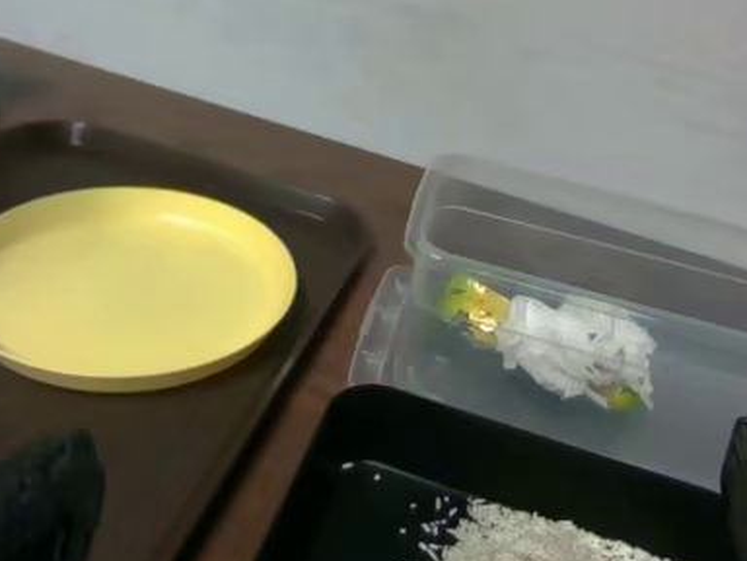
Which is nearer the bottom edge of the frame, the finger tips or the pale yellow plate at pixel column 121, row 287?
the finger tips
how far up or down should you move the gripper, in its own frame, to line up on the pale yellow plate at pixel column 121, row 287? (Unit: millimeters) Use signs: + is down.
105
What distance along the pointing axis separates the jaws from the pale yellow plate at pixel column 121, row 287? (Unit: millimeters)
255
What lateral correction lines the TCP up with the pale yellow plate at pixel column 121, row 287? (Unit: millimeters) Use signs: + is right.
-165
